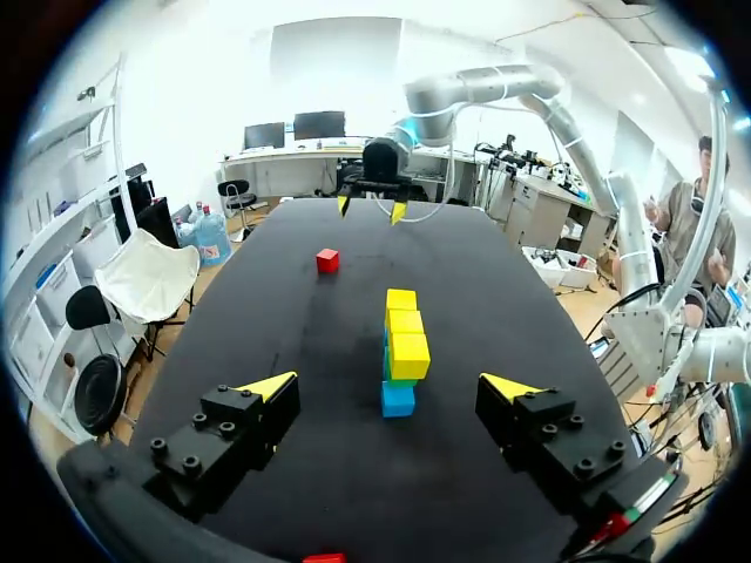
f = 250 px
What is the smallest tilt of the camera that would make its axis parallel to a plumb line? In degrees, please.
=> 53
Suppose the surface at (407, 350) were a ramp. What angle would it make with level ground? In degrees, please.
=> 1
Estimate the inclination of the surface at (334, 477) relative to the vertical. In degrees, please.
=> 90
